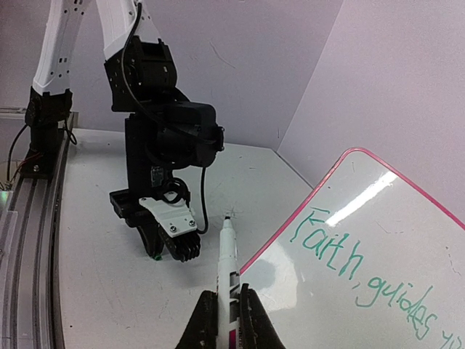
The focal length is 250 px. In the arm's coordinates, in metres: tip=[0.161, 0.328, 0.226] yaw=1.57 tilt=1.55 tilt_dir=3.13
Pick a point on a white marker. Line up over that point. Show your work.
White marker: at (228, 285)
Spot straight below the gripper: below the picture
Offset right in the picture ~ -0.004 m
Offset up in the picture ~ 0.001 m
Picture right, in the arm's axes = (cos(yaw), sin(yaw)) = (cos(1.57), sin(1.57)) = (0.001, 1.000)
Picture up, in the arm's axes = (-sin(yaw), cos(yaw)) = (-1.000, 0.001)
Move = offset right * picture right + offset up * picture up = -0.004 * (0.001, 1.000) + 0.001 * (-1.000, 0.001) = (-0.001, -0.004) m
New position = tip + move = (0.161, 0.328) + (-0.001, -0.004) = (0.160, 0.324) m
Length of the move = sqrt((-0.001)**2 + (-0.004)**2) = 0.004 m
Lined up before moving (within 0.02 m)? 0.004 < 0.02, so yes
